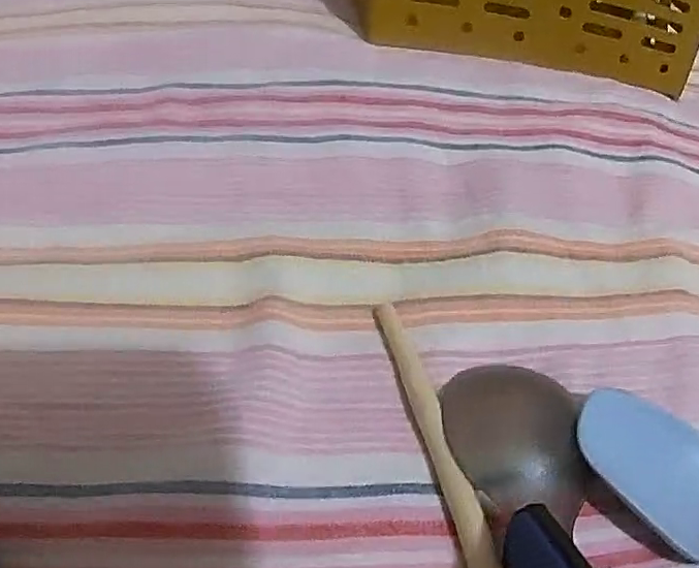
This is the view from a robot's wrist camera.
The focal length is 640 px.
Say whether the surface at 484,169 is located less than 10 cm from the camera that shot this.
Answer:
Nope.
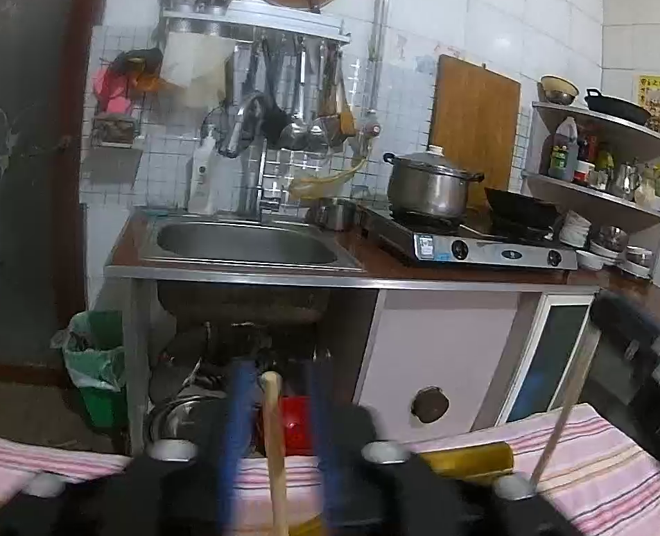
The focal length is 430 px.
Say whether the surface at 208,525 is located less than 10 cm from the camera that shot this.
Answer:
Yep.
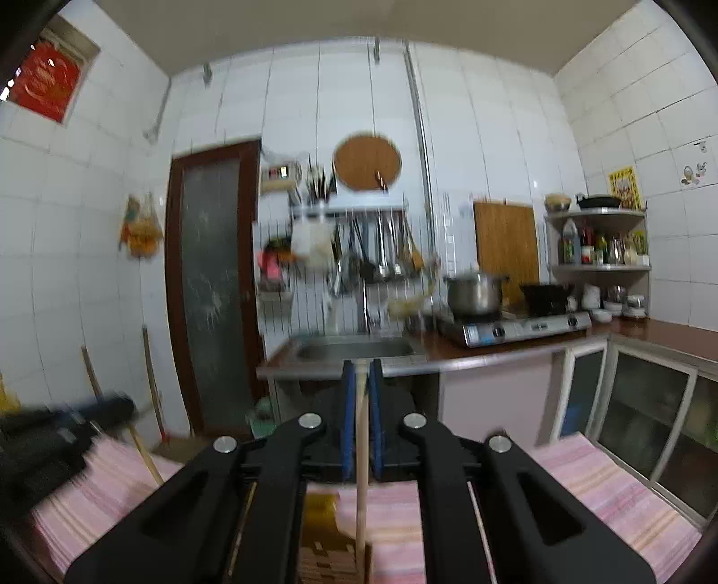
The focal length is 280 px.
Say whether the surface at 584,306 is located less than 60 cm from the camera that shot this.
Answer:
Nope.
